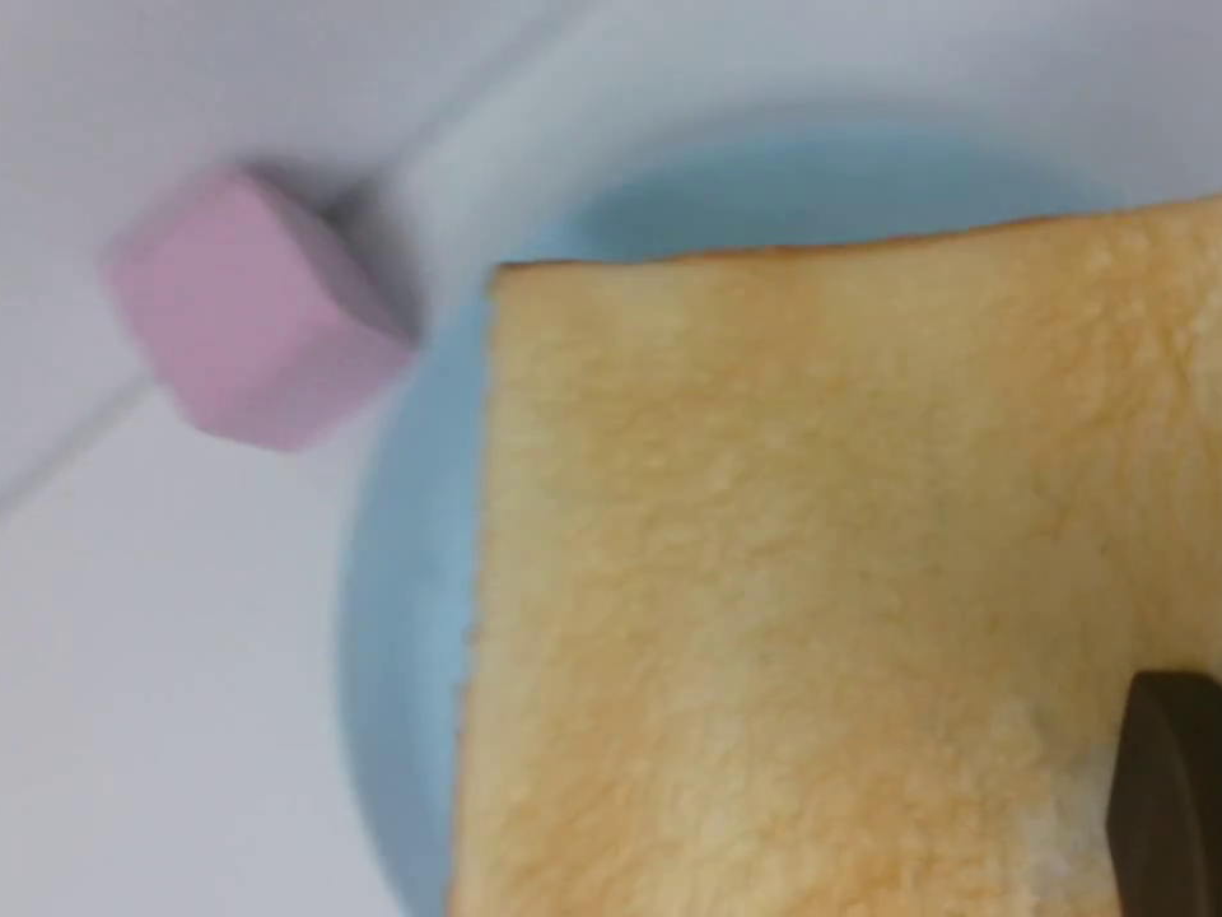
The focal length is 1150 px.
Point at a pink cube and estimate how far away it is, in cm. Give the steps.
Position in the image: (270, 335)
Edge pixels: (162, 381), (343, 248)
Apparent size = sqrt((343 - 162)^2 + (381 - 248)^2) = 225 px
Actual size: about 4.0 cm
Depth = focal length * actual size / apparent size = 1150 * 4.0 / 225 = 20.4 cm
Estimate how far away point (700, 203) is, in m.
0.216
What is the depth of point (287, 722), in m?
0.230
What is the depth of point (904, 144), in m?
0.215
